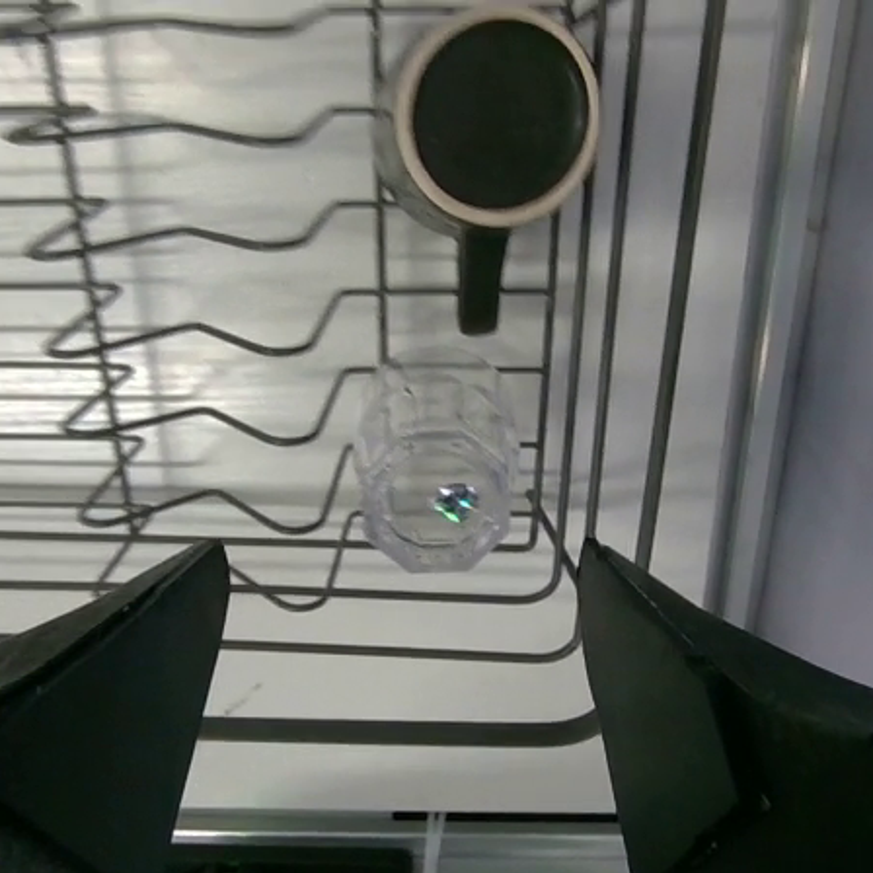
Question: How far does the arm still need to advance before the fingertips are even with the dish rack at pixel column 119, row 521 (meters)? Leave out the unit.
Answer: 0.118

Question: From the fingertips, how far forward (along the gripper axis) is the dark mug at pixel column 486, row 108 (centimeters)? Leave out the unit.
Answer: 10.0

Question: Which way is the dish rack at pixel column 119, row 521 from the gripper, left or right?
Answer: left

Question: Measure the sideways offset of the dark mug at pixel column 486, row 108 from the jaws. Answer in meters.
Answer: 0.019 right

